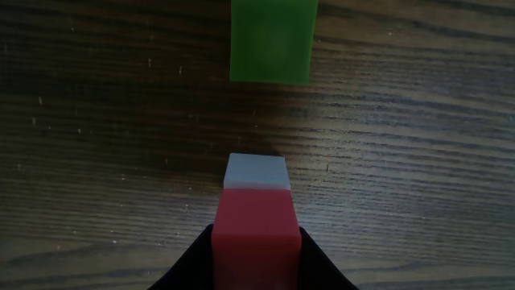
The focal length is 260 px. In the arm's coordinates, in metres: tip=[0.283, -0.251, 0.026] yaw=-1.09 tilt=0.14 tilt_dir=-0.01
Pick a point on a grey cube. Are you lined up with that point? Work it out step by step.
Grey cube: at (256, 171)
Spot straight below the gripper: (252, 242)
Offset right in the picture ≈ 0.002 m
Offset up in the picture ≈ 0.019 m
Picture right, in the arm's axes = (cos(yaw), sin(yaw)) = (cos(-1.09), sin(-1.09)) = (0.462, -0.887)
Picture up, in the arm's axes = (-sin(yaw), cos(yaw)) = (0.887, 0.462)
Move = offset right × picture right + offset up × picture up = 0.002 × (0.462, -0.887) + 0.019 × (0.887, 0.462) = (0.018, 0.007) m
Target = tip + move = (0.283, -0.251) + (0.018, 0.007) = (0.301, -0.244) m
Length of the move = √(0.018² + 0.007²) = 0.019 m
Lined up (within 0.02 m)? 0.019 < 0.02, so yes
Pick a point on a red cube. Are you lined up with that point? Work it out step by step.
Red cube: at (256, 217)
Spot straight below the gripper: (252, 242)
Offset right in the picture ≈ 0.001 m
Offset up in the picture ≈ 0.017 m
Picture right, in the arm's axes = (cos(yaw), sin(yaw)) = (cos(-1.09), sin(-1.09)) = (0.462, -0.887)
Picture up, in the arm's axes = (-sin(yaw), cos(yaw)) = (0.887, 0.462)
Move = offset right × picture right + offset up × picture up = 0.001 × (0.462, -0.887) + 0.017 × (0.887, 0.462) = (0.016, 0.007) m
Target = tip + move = (0.283, -0.251) + (0.016, 0.007) = (0.299, -0.244) m
Length of the move = √(0.016² + 0.007²) = 0.017 m
Lined up (within 0.02 m)? 0.017 < 0.02, so yes
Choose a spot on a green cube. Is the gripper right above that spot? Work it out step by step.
Green cube: at (273, 40)
Spot straight below the gripper: (252, 242)
Offset right in the picture ≈ 0.007 m
Offset up in the picture ≈ 0.070 m
Picture right, in the arm's axes = (cos(yaw), sin(yaw)) = (cos(-1.09), sin(-1.09)) = (0.462, -0.887)
Picture up, in the arm's axes = (-sin(yaw), cos(yaw)) = (0.887, 0.462)
Move = offset right × picture right + offset up × picture up = 0.007 × (0.462, -0.887) + 0.070 × (0.887, 0.462) = (0.065, 0.026) m
Target = tip + move = (0.283, -0.251) + (0.065, 0.026) = (0.348, -0.225) m
Length of the move = √(0.065² + 0.026²) = 0.070 m
Lined up (within 0.02 m)? 0.070 ≥ 0.02, so no
